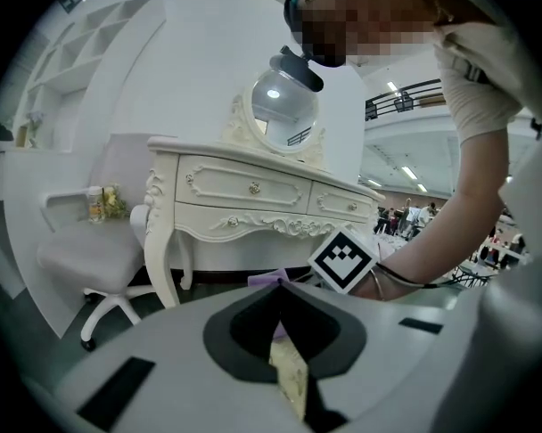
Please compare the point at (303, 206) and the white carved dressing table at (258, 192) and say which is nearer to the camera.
The white carved dressing table at (258, 192).
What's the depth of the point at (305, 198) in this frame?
436 millimetres.
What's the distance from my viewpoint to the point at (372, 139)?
2395 millimetres.
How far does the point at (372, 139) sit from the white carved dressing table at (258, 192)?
3591 millimetres.
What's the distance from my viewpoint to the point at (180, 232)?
610 millimetres.
